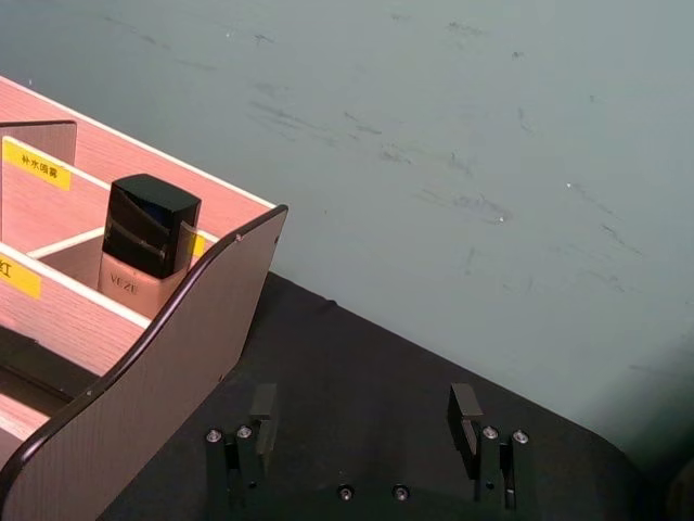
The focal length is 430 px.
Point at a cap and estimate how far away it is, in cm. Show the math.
Pixel: (153, 214)
Edges: (142, 270), (159, 180)
Span in pixels = sqrt((159 - 142)^2 + (270 - 180)^2) = 92 px
Physical span: about 4.8 cm
Depth = focal length * physical span / span in pixels = 430 * 4.8 / 92 = 22.4 cm
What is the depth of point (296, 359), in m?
0.36
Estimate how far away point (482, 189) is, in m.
0.40
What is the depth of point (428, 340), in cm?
46.3
